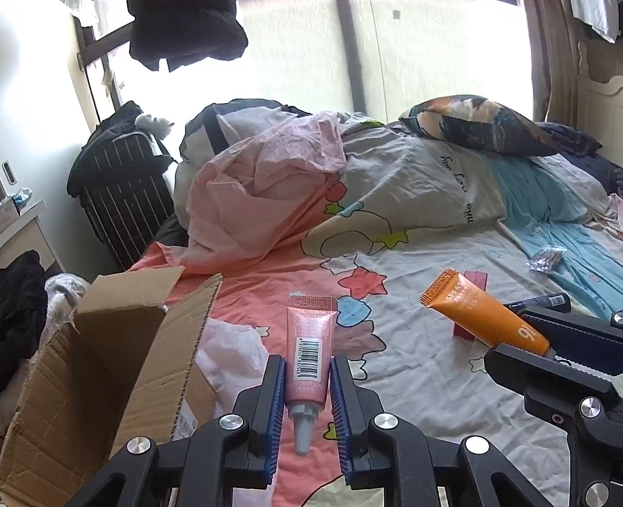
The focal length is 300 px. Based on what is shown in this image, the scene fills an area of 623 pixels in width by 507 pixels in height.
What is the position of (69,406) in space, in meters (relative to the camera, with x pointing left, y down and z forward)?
(0.294, 0.173, 0.243)

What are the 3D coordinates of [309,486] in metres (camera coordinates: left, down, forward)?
(0.001, 0.236, 0.243)

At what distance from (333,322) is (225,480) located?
0.087m

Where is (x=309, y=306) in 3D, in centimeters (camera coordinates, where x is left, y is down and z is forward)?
(0.1, 2.4, 14.0)

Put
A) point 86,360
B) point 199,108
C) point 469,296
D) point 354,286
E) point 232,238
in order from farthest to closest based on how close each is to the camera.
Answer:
point 199,108 > point 232,238 > point 354,286 > point 86,360 > point 469,296

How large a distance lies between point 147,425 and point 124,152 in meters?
0.874

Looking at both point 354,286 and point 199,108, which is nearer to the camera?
point 354,286

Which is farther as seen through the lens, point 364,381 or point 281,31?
point 281,31

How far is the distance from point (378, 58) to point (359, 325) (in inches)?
50.37

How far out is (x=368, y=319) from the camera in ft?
1.417

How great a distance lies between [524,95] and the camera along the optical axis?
1.153 meters

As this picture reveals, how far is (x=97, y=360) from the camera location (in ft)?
1.021

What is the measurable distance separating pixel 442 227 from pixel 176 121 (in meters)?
0.917

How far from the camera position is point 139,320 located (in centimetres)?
28.4

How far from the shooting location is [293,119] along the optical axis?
65.5 centimetres

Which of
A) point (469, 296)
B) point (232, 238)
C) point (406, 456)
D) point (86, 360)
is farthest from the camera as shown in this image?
point (232, 238)

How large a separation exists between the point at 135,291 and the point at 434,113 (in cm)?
67.5

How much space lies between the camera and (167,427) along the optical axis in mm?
134

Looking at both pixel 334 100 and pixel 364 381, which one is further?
pixel 334 100

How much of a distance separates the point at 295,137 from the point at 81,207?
3.028 ft

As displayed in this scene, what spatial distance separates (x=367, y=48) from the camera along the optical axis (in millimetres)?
1143

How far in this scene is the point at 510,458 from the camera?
0.216 metres

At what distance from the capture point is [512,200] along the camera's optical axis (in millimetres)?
586
